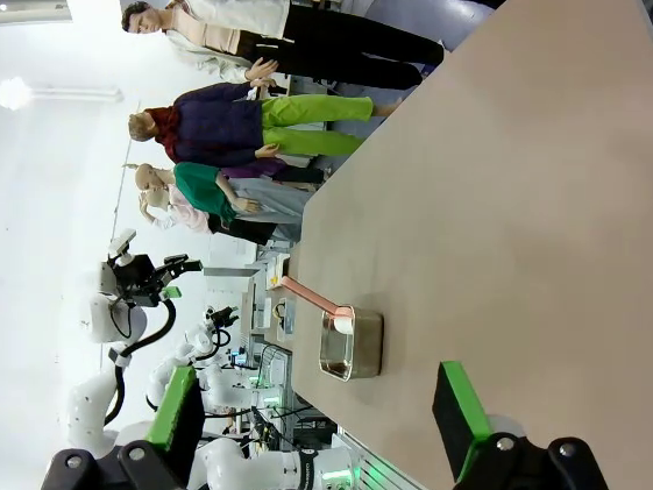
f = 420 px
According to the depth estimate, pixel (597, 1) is 0.3 metres from the camera.
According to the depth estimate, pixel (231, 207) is 2.9 metres from the camera.
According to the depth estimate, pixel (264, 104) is 2.7 metres from the camera.
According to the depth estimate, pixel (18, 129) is 3.7 metres from the camera.
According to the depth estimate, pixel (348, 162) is 1.0 metres from the camera.
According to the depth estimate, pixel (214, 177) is 2.7 metres from the camera.
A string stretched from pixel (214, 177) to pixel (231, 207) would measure 0.3 metres.
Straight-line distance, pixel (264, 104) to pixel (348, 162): 1.9 metres.
